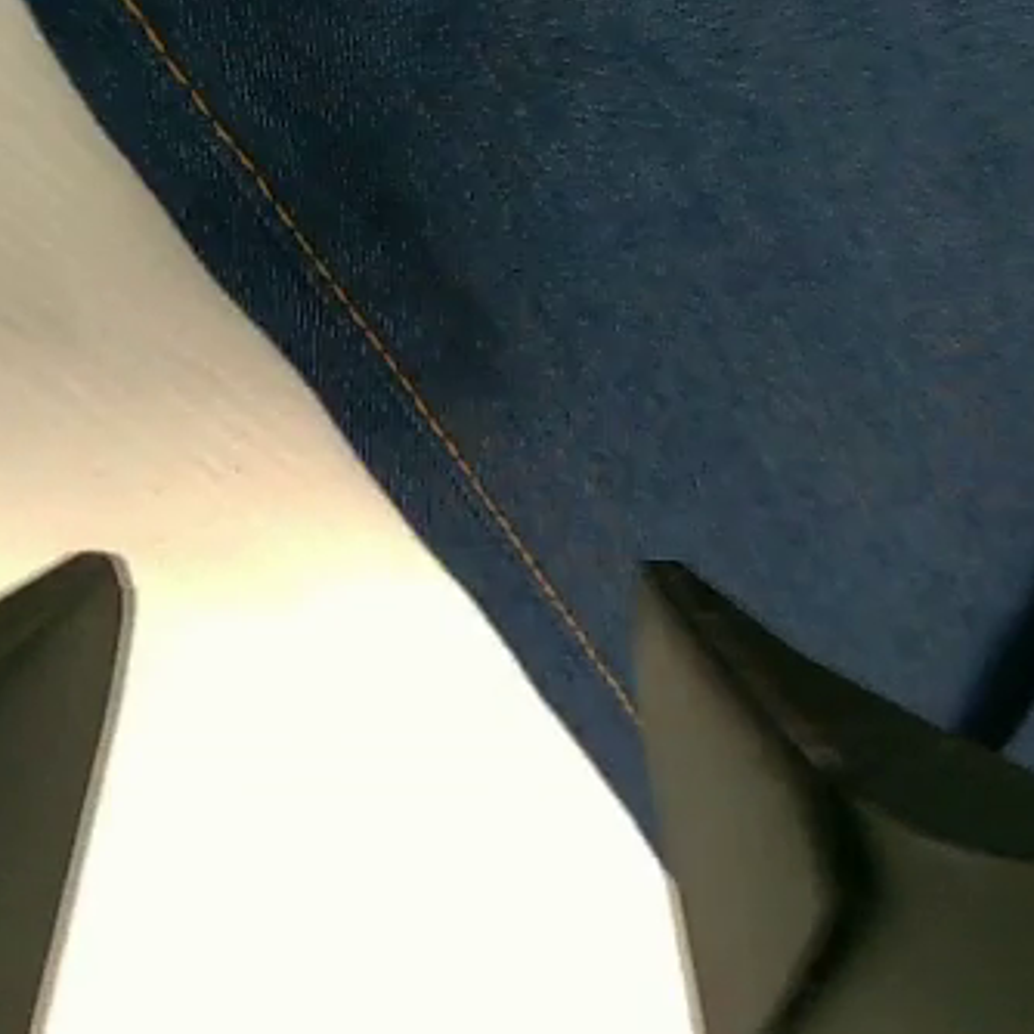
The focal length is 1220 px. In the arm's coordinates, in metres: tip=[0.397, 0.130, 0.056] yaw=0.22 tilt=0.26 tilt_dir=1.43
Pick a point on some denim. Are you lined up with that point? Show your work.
Denim: pixel (710, 109)
Where the gripper would land: (356, 394)
Gap right in the image ≈ 0.047 m
Gap up in the image ≈ 0.044 m
Image right, in the arm's axes = (cos(yaw), sin(yaw)) = (cos(0.22), sin(0.22)) = (0.976, 0.218)
Image up, in the arm's axes = (-sin(yaw), cos(yaw)) = (-0.218, 0.976)
Move = gap right × image right + gap up × image up = 0.047 × (0.976, 0.218) + 0.044 × (-0.218, 0.976) = (0.036, 0.053) m
Target = tip + move = (0.397, 0.130) + (0.036, 0.053) = (0.433, 0.183) m
Distance to move = √(0.036² + 0.053²) = 0.064 m
Lined up (within 0.02 m)? 0.064 ≥ 0.02, so no
